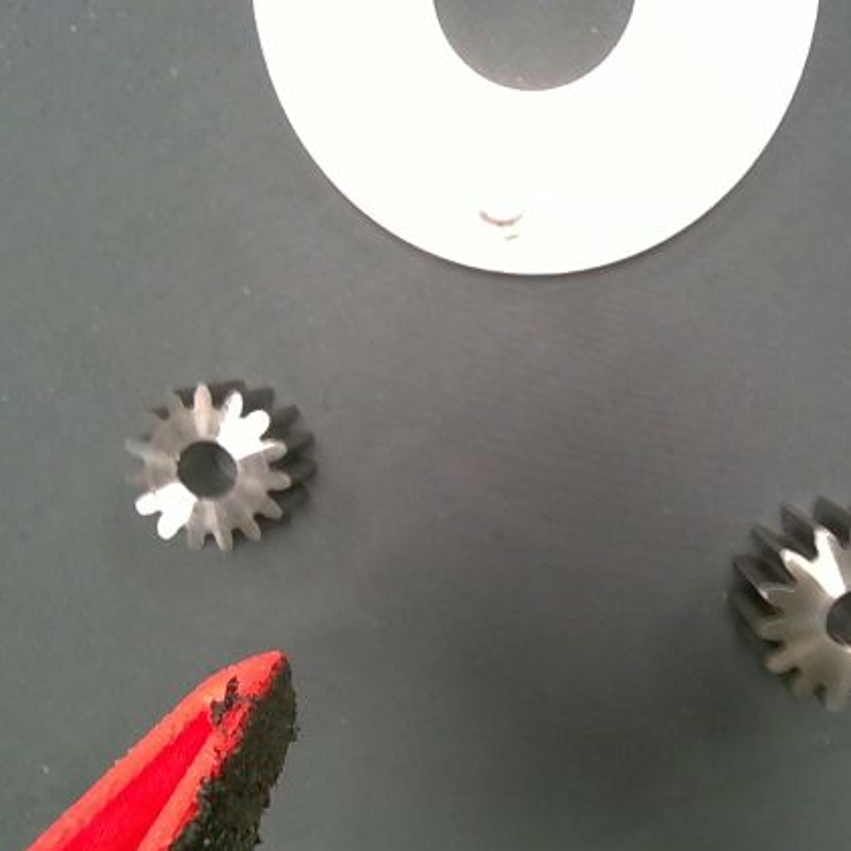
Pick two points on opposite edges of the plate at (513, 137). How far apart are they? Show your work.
True size ≈ 11.9 cm
Opposite edges: (300, 137), (771, 137)
Size in pixels = 771 - 300 = 471 px
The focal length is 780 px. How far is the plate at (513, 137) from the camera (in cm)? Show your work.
Distance = focal length × true size / size in pixels = 780 × 11.9 / 471 = 19.7 cm
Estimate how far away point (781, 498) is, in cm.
21.8
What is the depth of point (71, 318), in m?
0.207
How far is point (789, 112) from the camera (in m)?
0.197
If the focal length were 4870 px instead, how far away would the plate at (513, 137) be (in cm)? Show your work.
Distance = focal length × true size / size in pixels = 4870 × 11.9 / 471 = 123.0 cm
